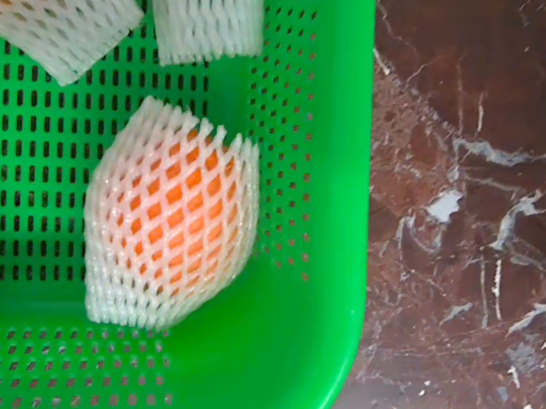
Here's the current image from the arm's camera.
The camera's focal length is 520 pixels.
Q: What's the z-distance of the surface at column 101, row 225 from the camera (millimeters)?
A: 207 millimeters
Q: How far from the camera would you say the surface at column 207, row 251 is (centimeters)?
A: 20.7 centimeters
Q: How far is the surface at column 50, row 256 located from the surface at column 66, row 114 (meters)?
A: 0.068 meters
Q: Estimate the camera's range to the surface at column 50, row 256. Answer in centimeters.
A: 25.4 centimeters
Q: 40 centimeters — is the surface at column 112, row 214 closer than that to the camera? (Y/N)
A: Y
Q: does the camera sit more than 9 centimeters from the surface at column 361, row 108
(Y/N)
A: Y
